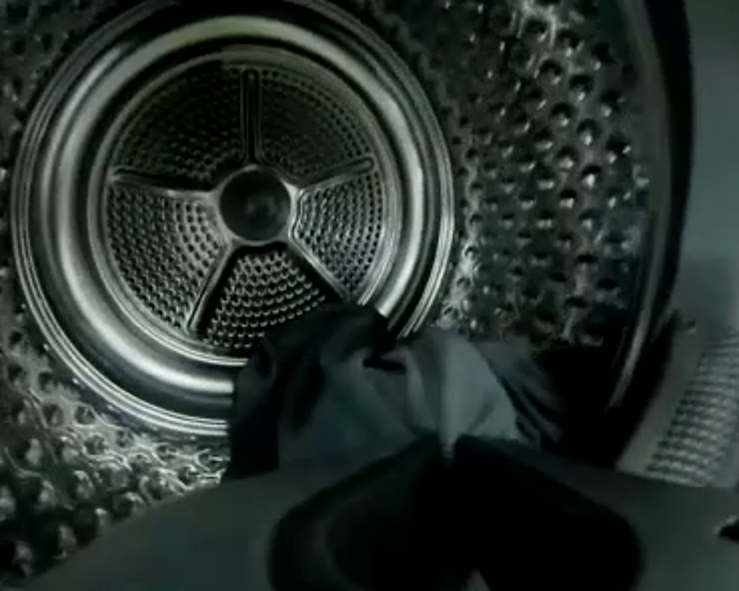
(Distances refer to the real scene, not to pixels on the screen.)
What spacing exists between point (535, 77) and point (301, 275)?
392mm

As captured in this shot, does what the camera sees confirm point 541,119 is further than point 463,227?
No

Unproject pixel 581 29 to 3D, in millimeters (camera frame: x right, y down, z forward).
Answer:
(184, -259, 182)

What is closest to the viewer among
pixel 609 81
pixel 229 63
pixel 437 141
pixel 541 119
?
pixel 609 81

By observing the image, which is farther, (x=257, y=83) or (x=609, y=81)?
(x=257, y=83)

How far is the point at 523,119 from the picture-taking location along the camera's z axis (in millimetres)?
307

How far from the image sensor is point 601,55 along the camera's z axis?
0.184 m

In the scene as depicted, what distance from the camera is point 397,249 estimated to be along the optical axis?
1.556ft

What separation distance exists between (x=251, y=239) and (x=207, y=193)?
0.080 meters

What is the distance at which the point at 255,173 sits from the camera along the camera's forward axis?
1.253ft

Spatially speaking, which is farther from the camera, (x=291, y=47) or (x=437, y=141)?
(x=437, y=141)

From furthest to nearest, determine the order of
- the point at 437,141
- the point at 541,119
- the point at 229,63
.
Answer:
1. the point at 437,141
2. the point at 229,63
3. the point at 541,119

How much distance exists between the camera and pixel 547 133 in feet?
0.939

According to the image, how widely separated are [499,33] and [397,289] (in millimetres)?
377

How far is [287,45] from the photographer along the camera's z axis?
1.126 feet

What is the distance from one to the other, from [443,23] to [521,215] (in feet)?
0.902

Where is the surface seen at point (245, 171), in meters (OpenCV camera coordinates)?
(-0.165, -0.158, 0.377)

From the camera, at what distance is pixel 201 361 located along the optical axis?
390mm

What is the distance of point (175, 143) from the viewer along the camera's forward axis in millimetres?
337

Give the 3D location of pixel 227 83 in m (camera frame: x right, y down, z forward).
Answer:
(-0.196, -0.269, 0.343)

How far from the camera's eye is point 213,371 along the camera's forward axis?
394mm

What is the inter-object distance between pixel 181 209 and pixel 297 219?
0.149m

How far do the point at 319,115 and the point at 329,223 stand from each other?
6.11 inches
